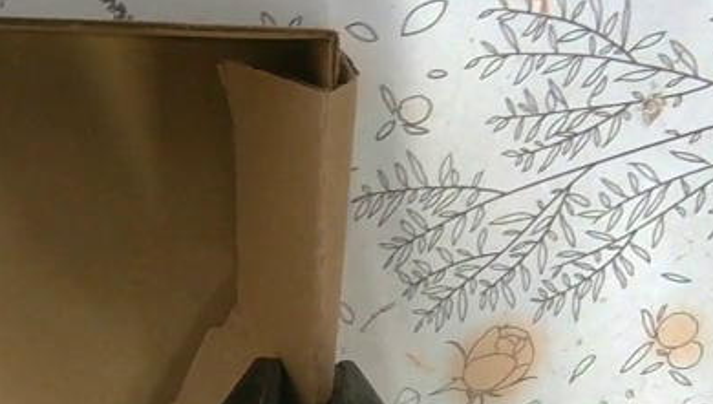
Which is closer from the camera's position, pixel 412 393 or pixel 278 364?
pixel 278 364

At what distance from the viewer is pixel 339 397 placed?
0.120m

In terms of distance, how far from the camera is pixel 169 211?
0.556 feet

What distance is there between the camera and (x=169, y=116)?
0.164 metres

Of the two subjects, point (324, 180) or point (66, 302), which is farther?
point (66, 302)

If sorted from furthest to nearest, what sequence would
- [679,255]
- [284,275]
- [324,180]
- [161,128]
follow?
[679,255] → [161,128] → [284,275] → [324,180]

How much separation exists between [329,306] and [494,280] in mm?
69

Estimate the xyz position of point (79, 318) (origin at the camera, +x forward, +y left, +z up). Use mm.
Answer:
(173, 62, -26)

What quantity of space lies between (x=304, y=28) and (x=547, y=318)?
88 mm

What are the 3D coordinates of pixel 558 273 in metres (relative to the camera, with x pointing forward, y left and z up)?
(0.187, -0.047, -0.017)

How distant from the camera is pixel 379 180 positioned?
0.176m

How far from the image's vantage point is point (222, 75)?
0.532ft

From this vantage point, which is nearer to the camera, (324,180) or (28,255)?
(324,180)

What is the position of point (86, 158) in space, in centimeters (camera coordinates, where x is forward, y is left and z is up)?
(16.4, 5.7, 0.9)

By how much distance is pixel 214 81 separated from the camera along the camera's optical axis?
163 millimetres

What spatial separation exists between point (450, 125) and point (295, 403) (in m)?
0.072

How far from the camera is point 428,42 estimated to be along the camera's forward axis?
0.169 meters

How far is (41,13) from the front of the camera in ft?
0.521

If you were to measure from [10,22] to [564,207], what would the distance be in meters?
0.123

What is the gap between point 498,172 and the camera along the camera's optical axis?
7.03 inches

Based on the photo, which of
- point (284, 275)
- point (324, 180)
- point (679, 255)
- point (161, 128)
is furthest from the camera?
point (679, 255)

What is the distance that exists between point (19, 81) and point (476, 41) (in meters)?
0.093

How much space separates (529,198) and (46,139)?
0.345 ft
